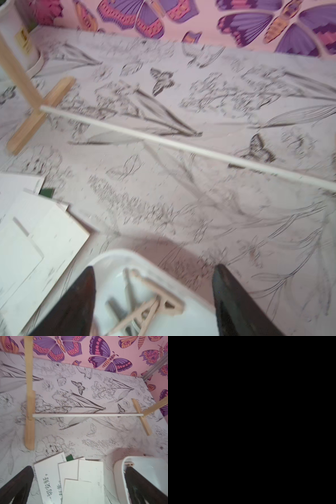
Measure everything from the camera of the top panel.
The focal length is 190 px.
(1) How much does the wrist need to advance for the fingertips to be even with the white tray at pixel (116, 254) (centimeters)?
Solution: It's 9.4 centimeters.
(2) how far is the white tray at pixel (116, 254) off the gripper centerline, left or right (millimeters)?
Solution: Maybe 45 millimeters to the left.
